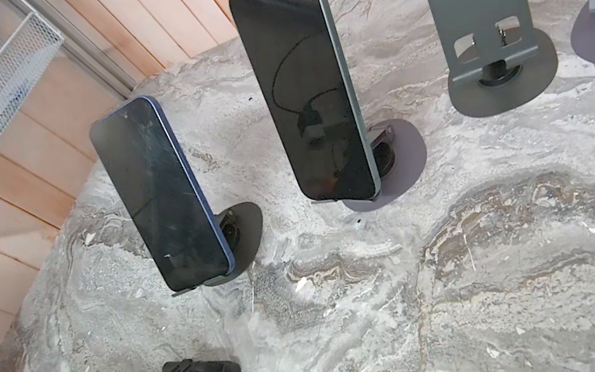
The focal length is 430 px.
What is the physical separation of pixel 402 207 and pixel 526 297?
0.115 meters

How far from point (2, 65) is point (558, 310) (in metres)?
0.699

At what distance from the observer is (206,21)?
70.2 cm

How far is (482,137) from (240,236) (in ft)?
0.777

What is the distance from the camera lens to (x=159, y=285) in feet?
1.519

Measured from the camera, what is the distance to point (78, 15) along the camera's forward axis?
781mm

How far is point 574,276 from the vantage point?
0.728 ft

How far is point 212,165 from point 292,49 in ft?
0.886

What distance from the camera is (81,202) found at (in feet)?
2.284

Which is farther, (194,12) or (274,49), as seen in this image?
(194,12)

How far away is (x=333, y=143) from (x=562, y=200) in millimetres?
154

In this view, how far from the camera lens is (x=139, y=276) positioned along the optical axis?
495 millimetres

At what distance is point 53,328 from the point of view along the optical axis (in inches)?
21.61

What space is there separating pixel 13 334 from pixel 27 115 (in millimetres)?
326

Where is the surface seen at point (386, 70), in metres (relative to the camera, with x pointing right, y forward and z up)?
(0.090, 0.424, 0.106)

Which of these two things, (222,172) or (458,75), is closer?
(458,75)

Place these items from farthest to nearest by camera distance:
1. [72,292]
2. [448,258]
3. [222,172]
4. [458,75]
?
[72,292] > [222,172] > [458,75] > [448,258]

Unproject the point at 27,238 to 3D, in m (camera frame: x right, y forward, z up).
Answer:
(-0.415, 0.724, -0.081)

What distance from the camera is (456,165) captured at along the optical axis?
12.34 inches

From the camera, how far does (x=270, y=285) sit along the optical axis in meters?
0.367

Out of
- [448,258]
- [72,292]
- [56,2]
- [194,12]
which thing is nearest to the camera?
[448,258]

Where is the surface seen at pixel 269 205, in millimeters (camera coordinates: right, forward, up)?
(-25, 423, -19)
